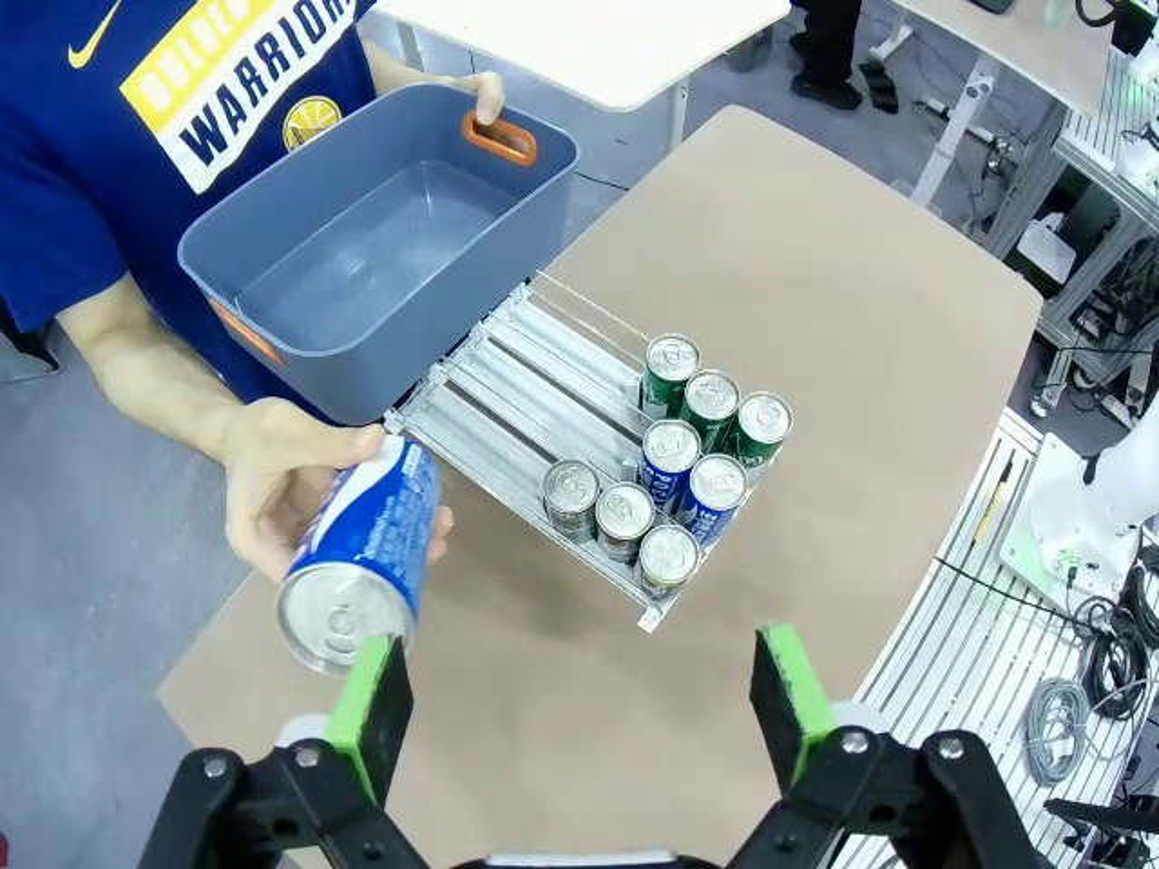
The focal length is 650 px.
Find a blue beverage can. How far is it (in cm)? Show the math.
Pixel: (714, 496)
Endpoints: (687, 492), (736, 508)
Size in pixels = sqrt((736 - 687)^2 + (508 - 492)^2) = 52 px
Physical size: about 4.5 cm
Depth = focal length * physical size / size in pixels = 650 * 4.5 / 52 = 56.2 cm
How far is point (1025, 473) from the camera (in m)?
0.845
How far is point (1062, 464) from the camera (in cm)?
82.8
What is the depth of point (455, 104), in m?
0.539
